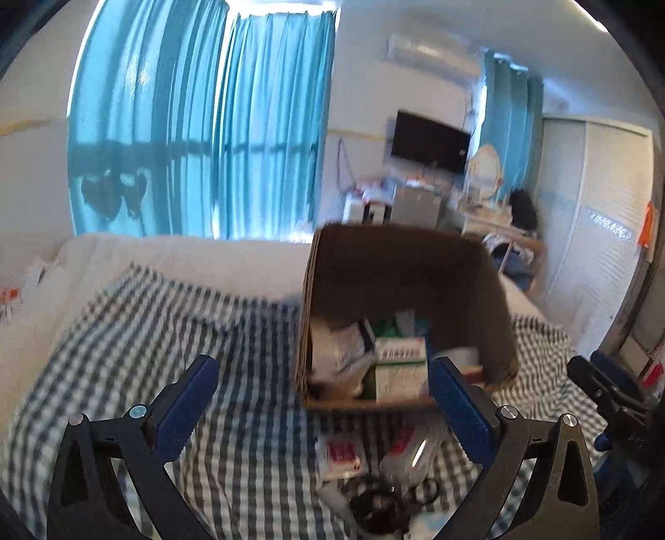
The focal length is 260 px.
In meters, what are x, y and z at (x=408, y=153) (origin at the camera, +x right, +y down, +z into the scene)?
(0.706, -1.078, 1.821)

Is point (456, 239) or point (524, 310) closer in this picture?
point (456, 239)

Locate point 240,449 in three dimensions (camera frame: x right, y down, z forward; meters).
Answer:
(-0.101, 0.201, 0.256)

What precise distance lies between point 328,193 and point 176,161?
1.241m

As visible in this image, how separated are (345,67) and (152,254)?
2.056m

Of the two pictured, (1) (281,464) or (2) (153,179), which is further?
(2) (153,179)

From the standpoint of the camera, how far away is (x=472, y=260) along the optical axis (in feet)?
1.169

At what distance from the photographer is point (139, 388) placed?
0.219 m

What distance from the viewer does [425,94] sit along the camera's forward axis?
5.195ft

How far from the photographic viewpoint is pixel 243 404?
308 millimetres

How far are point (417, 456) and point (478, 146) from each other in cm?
247.3

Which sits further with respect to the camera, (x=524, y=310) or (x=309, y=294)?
(x=524, y=310)

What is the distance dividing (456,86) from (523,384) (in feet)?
7.901

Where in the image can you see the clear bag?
[408,453]

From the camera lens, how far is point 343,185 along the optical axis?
2.015 metres

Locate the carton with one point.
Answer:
(400,370)

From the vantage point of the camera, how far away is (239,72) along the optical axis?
1.516m

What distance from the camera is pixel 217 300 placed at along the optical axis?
0.417m

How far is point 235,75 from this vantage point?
1.513m

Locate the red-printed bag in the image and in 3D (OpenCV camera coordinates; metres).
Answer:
(343, 453), at (0.026, 0.211, 0.271)
